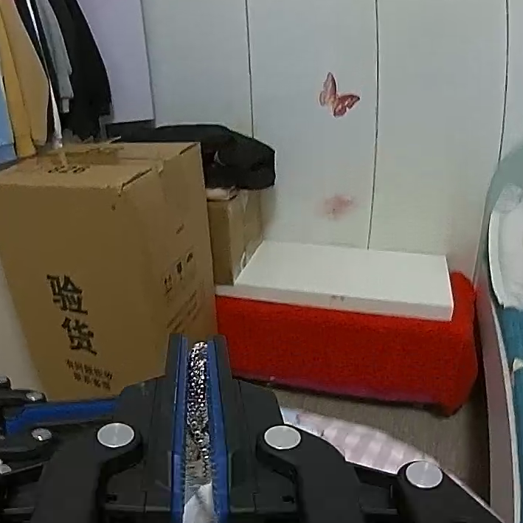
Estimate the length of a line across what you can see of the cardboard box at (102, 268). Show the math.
True size ≈ 52.1 cm
Endpoints: (9, 286), (209, 248)
Size in the image = √((209 - 9)² + (286 - 248)²) = 204 px
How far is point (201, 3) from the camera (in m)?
1.30
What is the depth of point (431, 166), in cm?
122.4
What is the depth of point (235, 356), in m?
1.34
